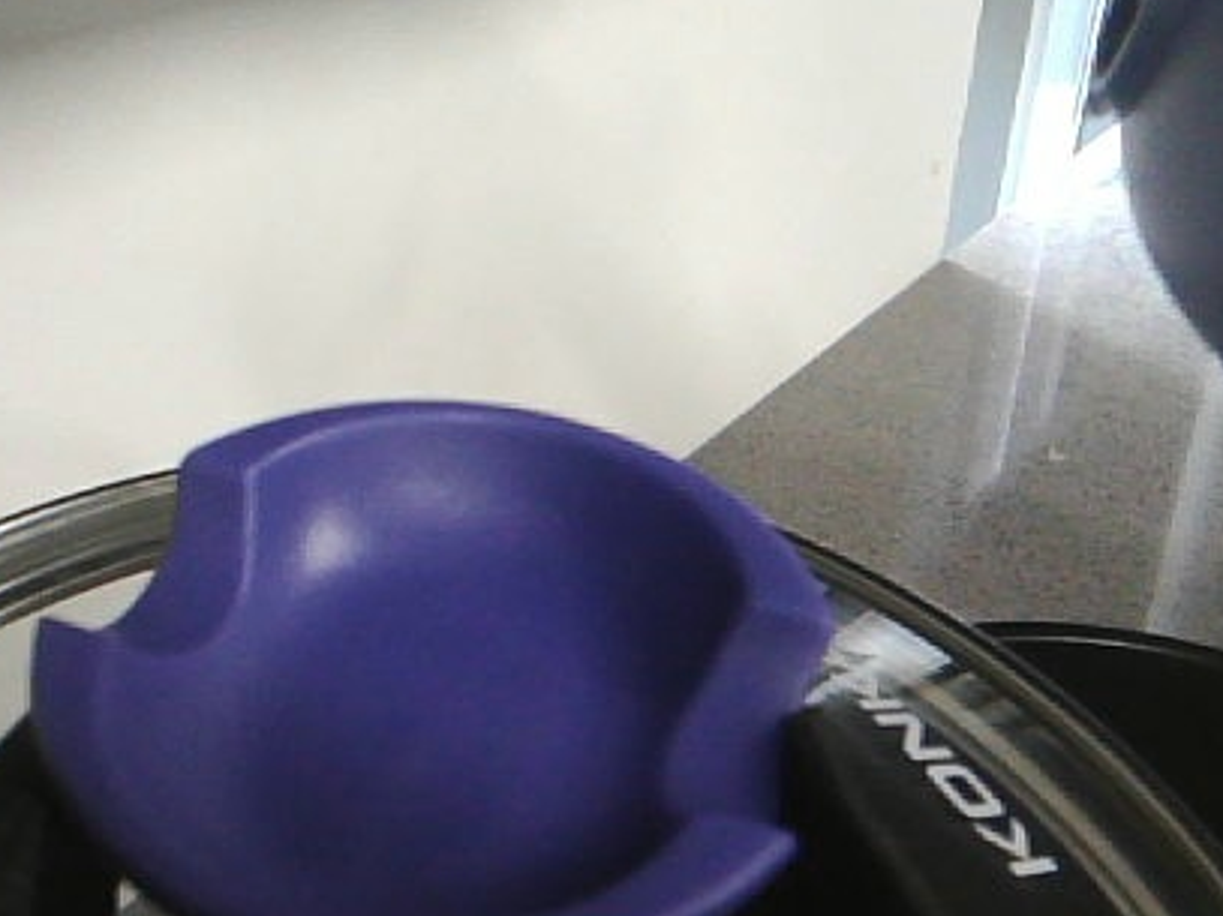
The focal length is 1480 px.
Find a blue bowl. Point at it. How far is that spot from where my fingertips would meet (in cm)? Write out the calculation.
Where the fingertips would meet: at (435, 799), depth ≈ 11.6 cm
Blue bowl: at (449, 686), depth ≈ 12.1 cm
Forward = object depth - fingertip depth = 12.1 - 11.6 = 0.5 cm
Right of the fingertips ≈ 0.1 cm
Down from the fingertips ≈ -0.8 cm
Distance = √(forward² + right² + down²) = √(0.5² + 0.1² + (-0.8)²) = 0.9 cm
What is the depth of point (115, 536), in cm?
19.4
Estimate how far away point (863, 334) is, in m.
0.775
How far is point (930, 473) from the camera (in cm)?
65.6
